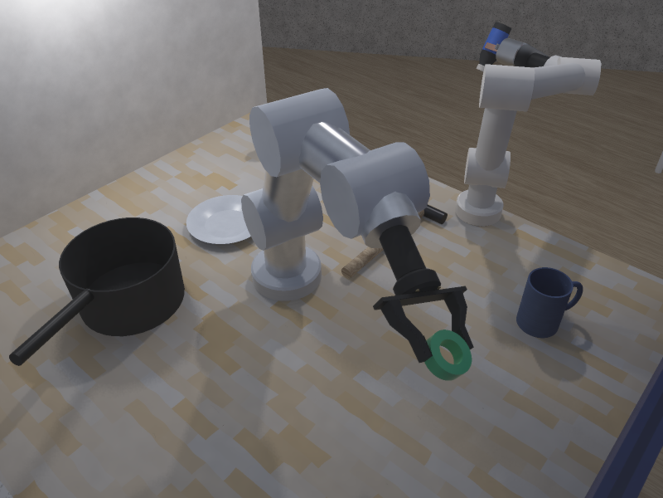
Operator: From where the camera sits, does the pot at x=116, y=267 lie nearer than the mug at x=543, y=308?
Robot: No.
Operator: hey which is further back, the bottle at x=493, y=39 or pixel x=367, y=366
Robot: bottle at x=493, y=39
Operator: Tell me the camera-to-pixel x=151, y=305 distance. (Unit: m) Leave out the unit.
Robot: 1.026
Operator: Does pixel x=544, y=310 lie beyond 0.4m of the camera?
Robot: Yes.
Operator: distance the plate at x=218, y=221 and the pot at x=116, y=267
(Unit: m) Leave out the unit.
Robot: 0.236
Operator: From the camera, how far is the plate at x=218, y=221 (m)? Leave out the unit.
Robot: 1.287
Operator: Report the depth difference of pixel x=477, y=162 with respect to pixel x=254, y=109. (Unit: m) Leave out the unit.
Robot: 0.365
